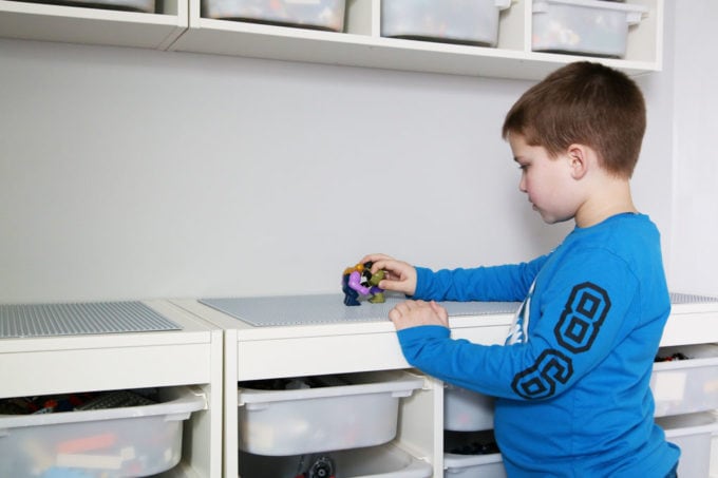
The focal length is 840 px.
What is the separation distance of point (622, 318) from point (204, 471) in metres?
0.60

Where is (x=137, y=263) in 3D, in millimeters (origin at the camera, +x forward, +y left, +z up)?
(1532, 405, -44)

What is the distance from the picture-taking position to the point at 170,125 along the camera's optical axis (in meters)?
1.54

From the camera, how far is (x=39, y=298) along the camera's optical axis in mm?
1471

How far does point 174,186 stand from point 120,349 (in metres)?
0.56

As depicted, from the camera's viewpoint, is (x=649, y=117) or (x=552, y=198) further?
(x=649, y=117)

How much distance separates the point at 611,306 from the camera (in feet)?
3.50

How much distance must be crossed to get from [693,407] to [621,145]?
1.86 ft

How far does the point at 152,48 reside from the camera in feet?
4.93

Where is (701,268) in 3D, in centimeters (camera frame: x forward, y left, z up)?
(202, -83, -7)

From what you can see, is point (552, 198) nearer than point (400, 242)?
Yes

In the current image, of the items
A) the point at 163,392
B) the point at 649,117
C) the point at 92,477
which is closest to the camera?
the point at 92,477

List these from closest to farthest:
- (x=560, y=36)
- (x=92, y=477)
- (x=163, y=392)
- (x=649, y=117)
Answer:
(x=92, y=477)
(x=163, y=392)
(x=560, y=36)
(x=649, y=117)

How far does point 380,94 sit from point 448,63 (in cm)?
16

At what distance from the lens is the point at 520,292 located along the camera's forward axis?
1.46 m

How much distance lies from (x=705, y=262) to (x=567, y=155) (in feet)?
3.38

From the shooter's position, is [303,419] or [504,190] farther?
[504,190]

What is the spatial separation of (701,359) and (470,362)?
0.56 metres

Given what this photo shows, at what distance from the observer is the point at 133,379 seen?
1.06 metres

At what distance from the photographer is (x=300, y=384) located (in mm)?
1277

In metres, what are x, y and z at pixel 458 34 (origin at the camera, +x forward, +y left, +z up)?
(1.50, -0.18, 0.37)

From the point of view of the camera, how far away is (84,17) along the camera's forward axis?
1.26m

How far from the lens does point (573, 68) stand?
47.4 inches
